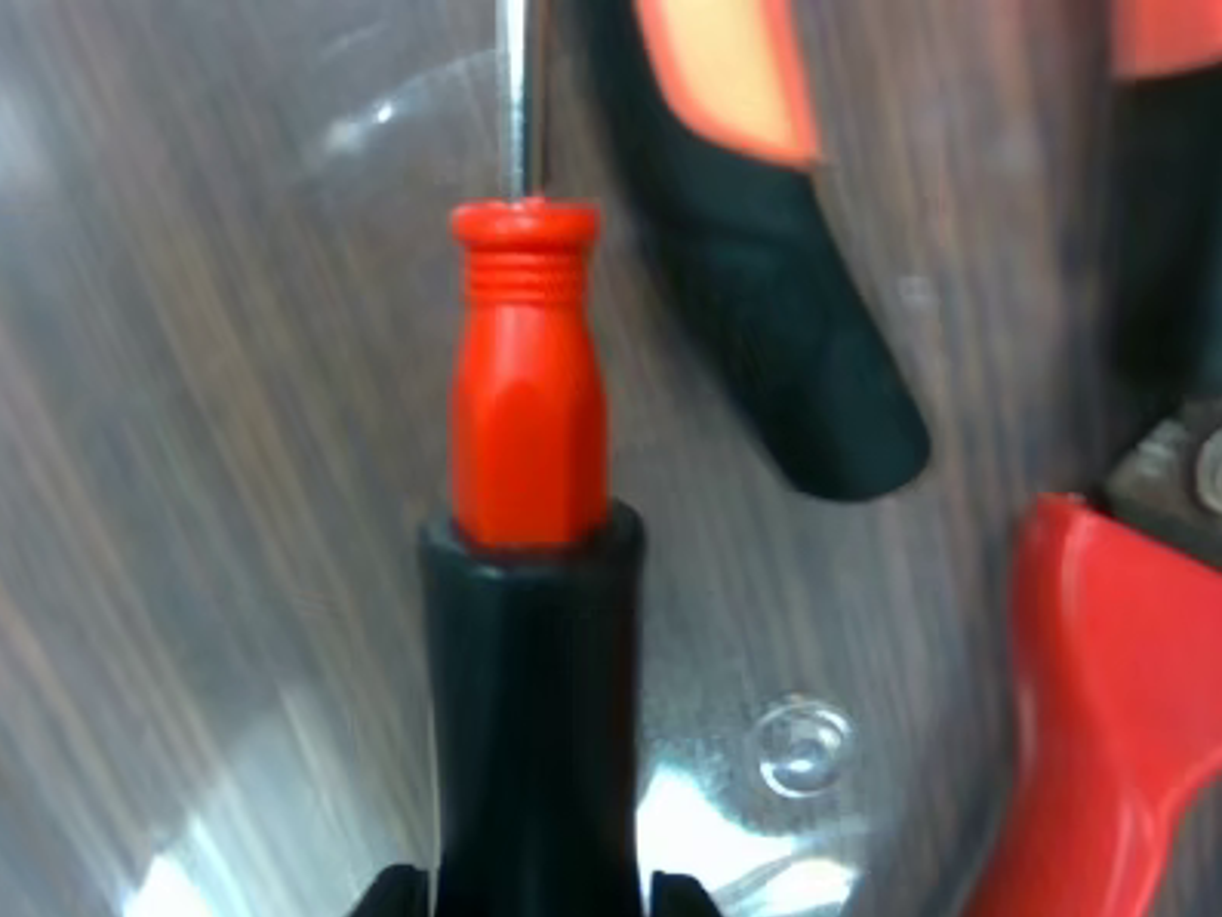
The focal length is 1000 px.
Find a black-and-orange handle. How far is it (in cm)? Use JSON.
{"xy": [700, 72], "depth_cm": 7.4}
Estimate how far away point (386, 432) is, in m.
0.096
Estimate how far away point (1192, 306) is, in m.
0.083
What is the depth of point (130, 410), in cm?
9.5
